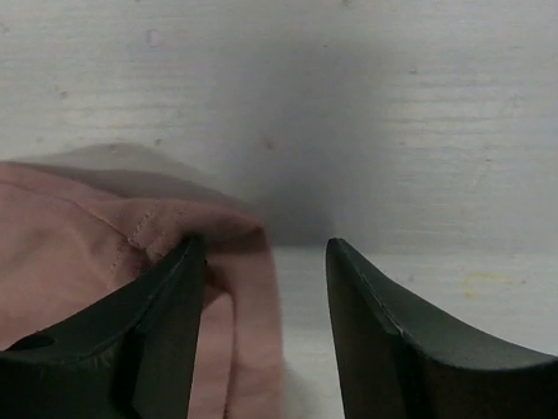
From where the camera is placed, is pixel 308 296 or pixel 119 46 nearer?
pixel 119 46

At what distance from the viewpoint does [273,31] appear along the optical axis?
4.79 inches

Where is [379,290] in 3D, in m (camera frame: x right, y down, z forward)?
(0.020, 0.016, 0.102)

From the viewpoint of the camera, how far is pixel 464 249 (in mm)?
154

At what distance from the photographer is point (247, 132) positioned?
0.137m

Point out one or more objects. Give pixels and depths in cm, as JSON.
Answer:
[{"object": "shirt", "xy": [45, 257], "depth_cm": 16.2}]

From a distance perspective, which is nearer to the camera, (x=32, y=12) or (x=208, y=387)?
(x=32, y=12)

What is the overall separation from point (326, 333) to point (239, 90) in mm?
91

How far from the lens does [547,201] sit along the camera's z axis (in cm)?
14.4

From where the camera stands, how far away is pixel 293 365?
18.5 cm

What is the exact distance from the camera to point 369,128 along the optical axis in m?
0.135

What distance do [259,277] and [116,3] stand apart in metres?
0.091

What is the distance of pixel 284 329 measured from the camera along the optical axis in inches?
6.92

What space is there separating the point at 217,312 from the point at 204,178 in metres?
0.049

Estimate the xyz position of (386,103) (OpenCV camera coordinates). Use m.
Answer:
(0.028, -0.028, 0.131)

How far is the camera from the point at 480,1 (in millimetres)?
116

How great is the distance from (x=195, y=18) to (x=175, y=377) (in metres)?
0.084

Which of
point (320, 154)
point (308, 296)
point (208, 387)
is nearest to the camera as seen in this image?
point (320, 154)
